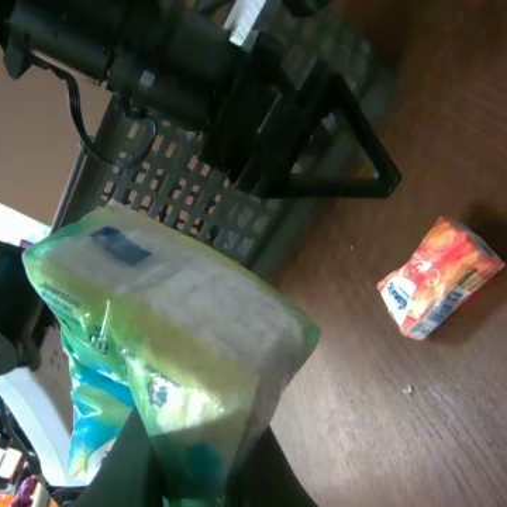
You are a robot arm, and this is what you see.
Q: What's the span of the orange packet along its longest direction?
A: Looks like 3.0 in.
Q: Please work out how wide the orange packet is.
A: Something like 1.7 in.
